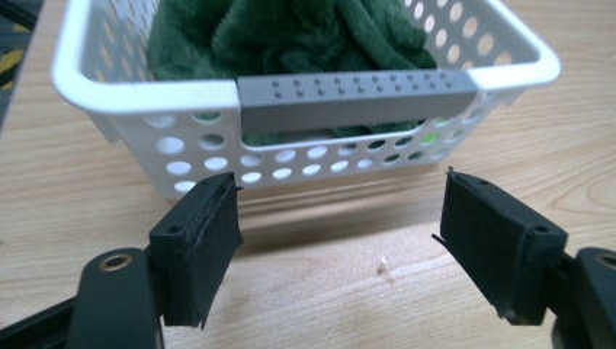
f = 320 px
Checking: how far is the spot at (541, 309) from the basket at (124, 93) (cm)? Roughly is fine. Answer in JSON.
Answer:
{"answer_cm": 11}
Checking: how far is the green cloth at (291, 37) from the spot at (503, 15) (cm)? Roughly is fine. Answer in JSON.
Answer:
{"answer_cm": 10}
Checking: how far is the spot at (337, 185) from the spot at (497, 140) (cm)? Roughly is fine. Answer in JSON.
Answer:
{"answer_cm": 12}
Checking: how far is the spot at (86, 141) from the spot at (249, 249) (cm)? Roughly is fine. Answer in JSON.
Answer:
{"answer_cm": 10}
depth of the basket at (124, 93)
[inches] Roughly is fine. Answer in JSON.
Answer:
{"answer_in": 3}
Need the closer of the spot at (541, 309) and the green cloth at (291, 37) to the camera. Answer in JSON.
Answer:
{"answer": "spot at (541, 309)"}
